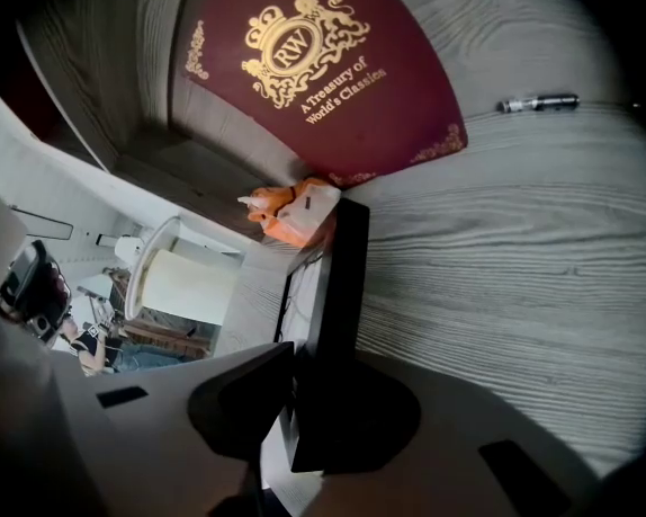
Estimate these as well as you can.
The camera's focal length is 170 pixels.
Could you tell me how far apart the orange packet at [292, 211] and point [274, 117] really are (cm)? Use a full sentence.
The actual distance between the orange packet at [292, 211] and point [274, 117] is close to 9.7 cm.
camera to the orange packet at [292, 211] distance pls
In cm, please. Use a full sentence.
Seen from the camera, the orange packet at [292, 211] lies at a depth of 18.0 cm.
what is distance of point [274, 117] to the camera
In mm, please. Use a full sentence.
Point [274, 117] sits 132 mm from the camera.
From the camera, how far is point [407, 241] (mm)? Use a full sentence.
Relative to the camera, point [407, 241] sits at a depth of 128 mm.
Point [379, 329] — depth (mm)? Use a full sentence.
Point [379, 329] sits 117 mm from the camera.
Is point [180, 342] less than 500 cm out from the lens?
Yes.
